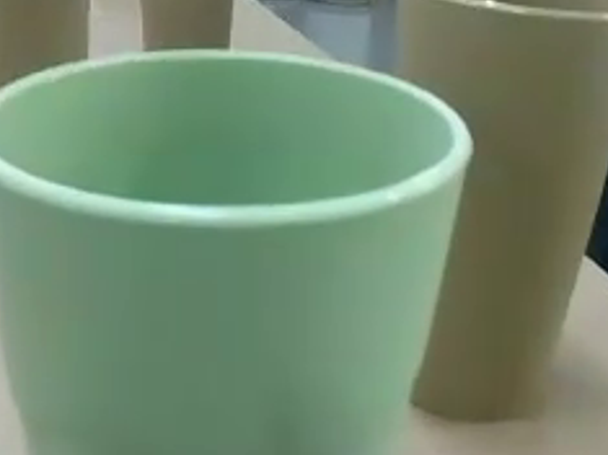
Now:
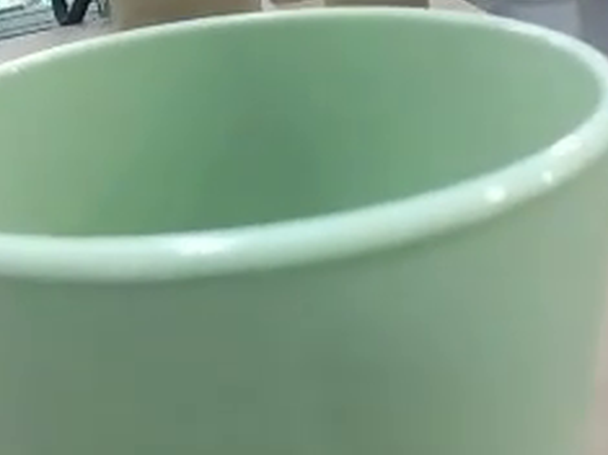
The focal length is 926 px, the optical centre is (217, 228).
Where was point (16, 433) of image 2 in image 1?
[40, 252]
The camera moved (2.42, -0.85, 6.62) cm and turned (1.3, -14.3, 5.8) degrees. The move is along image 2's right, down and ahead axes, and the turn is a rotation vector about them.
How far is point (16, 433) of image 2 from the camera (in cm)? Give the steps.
Same point in image 1: (40, 252)
Lens distortion: too large to triangulate
Depth by eye ~ 7.0 cm
